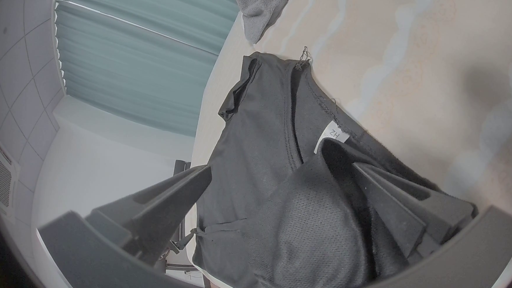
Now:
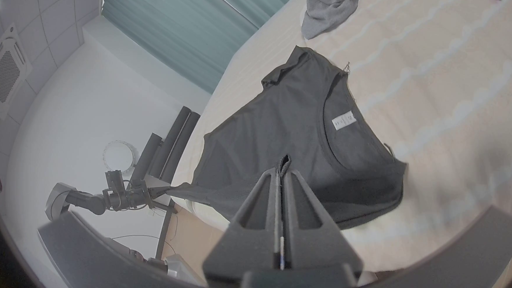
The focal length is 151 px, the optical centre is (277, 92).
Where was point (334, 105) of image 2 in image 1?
[305, 120]
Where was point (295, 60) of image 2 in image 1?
[246, 73]
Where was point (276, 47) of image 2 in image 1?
[230, 67]
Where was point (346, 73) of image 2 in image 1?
[307, 62]
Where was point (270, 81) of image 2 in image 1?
[227, 111]
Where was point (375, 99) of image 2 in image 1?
[372, 85]
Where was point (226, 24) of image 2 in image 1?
[187, 63]
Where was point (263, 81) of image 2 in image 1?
[220, 113]
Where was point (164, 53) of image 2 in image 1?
[138, 114]
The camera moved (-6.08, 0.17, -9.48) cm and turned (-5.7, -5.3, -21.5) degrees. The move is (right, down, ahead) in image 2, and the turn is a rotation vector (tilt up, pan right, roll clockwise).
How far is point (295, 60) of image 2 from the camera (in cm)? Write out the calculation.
Match in image 1: (246, 73)
Lens distortion: small
With the camera's turn undone = (246, 73) rotated by (5.7, 5.3, 21.5) degrees = (271, 51)
Disparity in x = 271 − 295 = -24 px
Pixels from centre = 271 − 277 = -6 px
Depth = (focal length × move right − pixels from centre × move ahead) / disparity = (151 × (-6.08) − (-6) × (-9.48)) / (-24) = (-918.08 − 56.88) / (-24) = -974.96 / (-24) = 40.6 cm
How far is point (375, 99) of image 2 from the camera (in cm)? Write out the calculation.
Match in image 1: (372, 85)
Lens distortion: too large to triangulate
Estimated depth ≈ 18.3 cm
